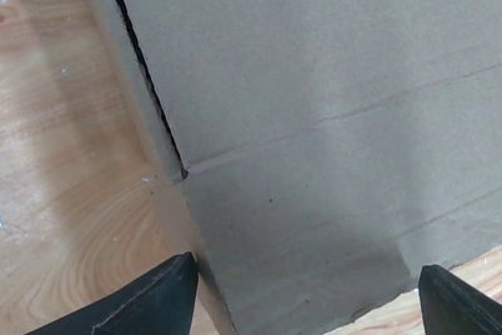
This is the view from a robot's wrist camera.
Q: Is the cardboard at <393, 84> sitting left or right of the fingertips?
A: Looks like right.
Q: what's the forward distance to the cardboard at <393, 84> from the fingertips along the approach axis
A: Roughly 4.3 cm.
